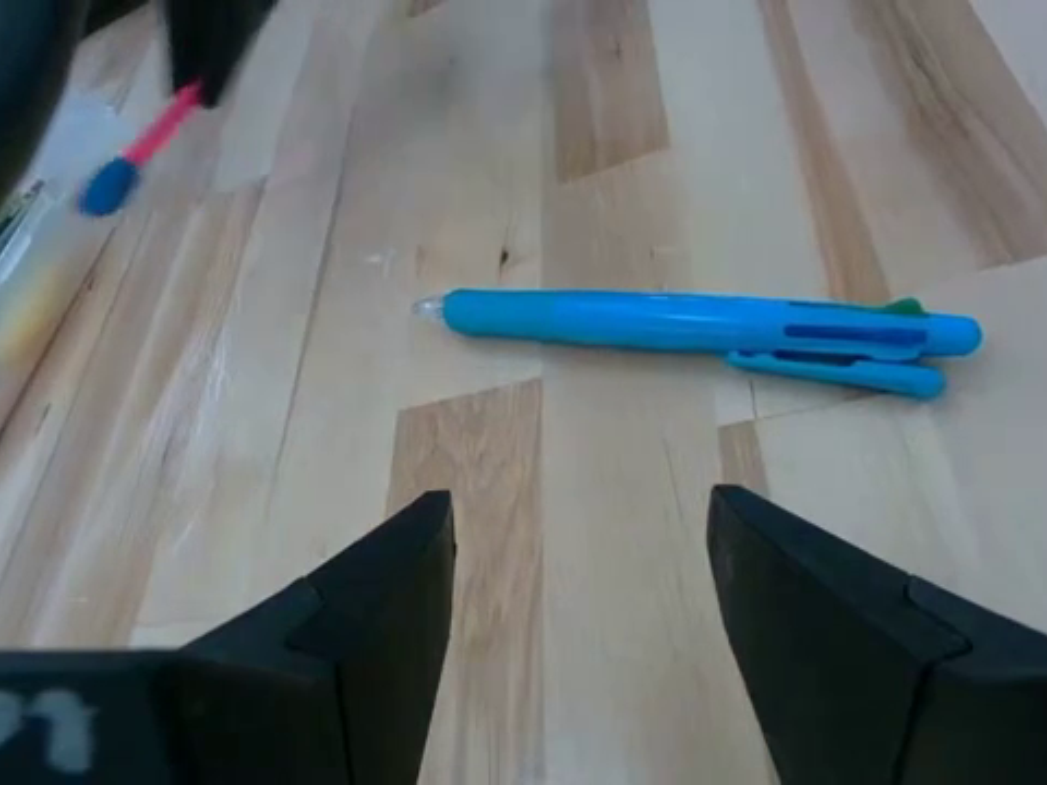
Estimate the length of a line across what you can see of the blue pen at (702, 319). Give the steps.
Actual size ~ 11.7 cm
Edges: (493, 290), (964, 356)
Size in the image = sqrt((964 - 493)**2 + (356 - 290)**2) = 476 px
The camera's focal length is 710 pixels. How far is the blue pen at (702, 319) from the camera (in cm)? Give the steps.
Depth = focal length * actual size / size in the image = 710 * 11.7 / 476 = 17.5 cm
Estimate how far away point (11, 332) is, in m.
0.30
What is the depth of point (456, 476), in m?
0.19
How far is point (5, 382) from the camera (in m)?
0.30
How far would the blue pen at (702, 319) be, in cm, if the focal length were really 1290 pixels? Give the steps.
Depth = focal length * actual size / size in the image = 1290 * 11.7 / 476 = 31.7 cm
